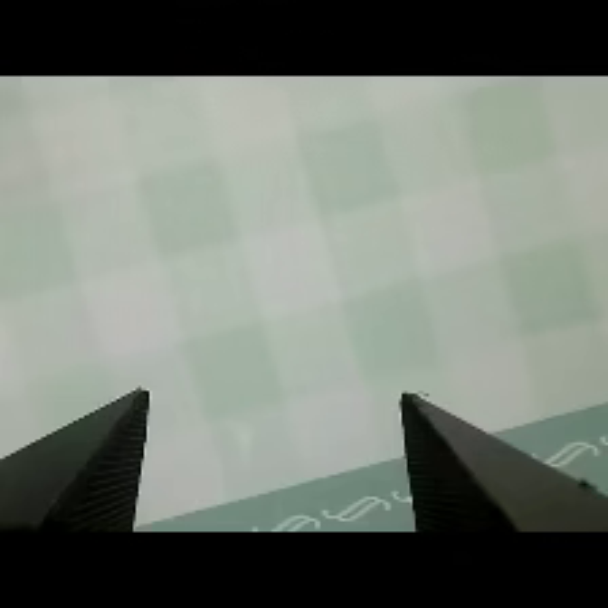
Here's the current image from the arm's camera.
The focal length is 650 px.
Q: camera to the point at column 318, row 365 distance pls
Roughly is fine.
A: approx. 31 centimetres
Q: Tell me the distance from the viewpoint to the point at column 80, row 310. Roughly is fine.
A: approx. 31 centimetres
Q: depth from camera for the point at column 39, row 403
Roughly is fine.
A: approx. 31 centimetres
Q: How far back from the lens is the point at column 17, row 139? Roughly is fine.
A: approx. 30 centimetres
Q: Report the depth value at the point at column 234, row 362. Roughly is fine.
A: approx. 31 centimetres
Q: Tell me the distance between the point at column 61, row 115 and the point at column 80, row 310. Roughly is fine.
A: approx. 9 centimetres
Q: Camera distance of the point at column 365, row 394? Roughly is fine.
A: approx. 31 centimetres
